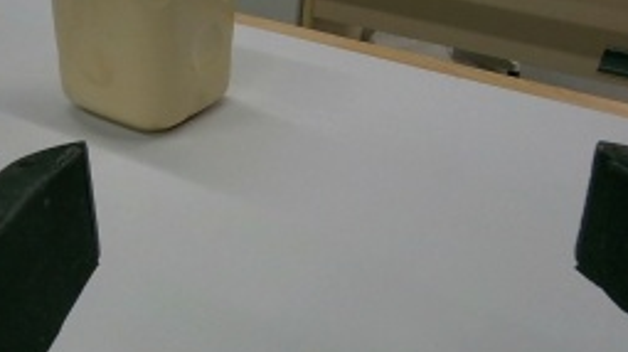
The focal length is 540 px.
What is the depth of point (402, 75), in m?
0.418
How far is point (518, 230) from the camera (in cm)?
25.0
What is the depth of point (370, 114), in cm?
34.9
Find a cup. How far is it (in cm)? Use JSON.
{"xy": [141, 13], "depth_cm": 25.8}
